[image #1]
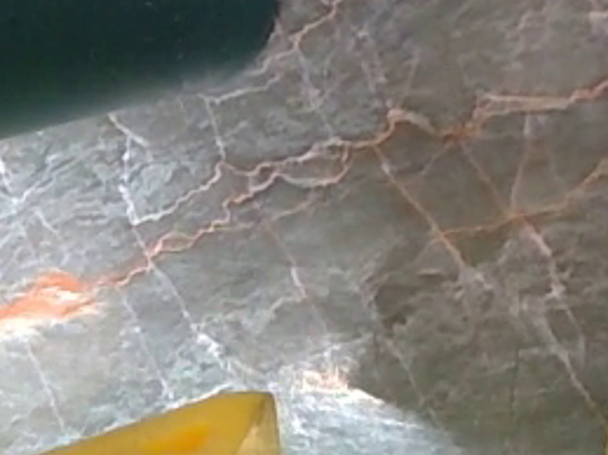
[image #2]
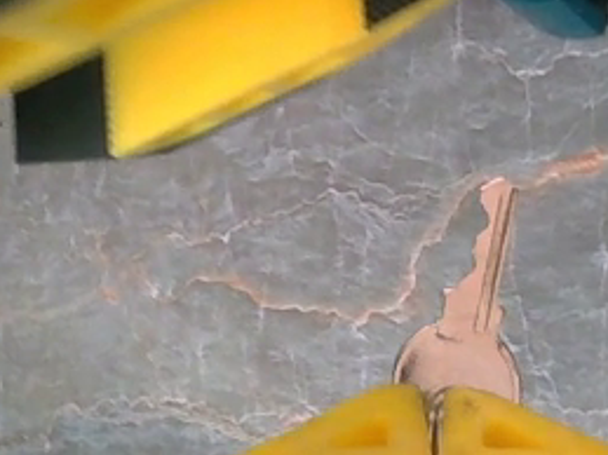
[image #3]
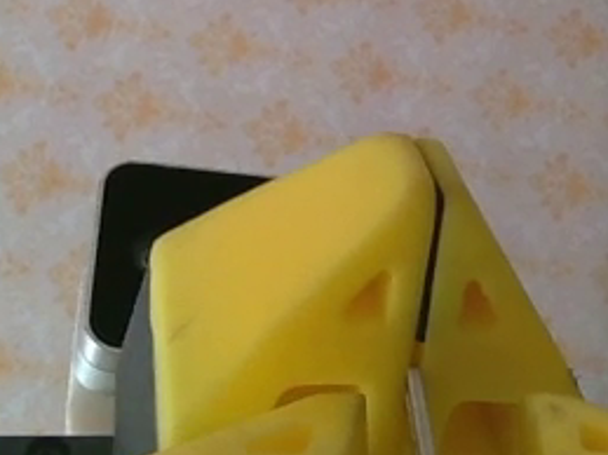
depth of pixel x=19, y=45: 80 cm
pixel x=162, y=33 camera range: 80 cm
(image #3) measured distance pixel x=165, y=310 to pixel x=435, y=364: 3 cm
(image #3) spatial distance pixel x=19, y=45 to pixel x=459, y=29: 37 cm
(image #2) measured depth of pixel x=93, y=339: 37 cm
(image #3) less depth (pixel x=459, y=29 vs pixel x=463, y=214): pixel x=463, y=214
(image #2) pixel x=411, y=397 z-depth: 9 cm
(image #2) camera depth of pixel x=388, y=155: 28 cm
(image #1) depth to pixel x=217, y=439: 9 cm
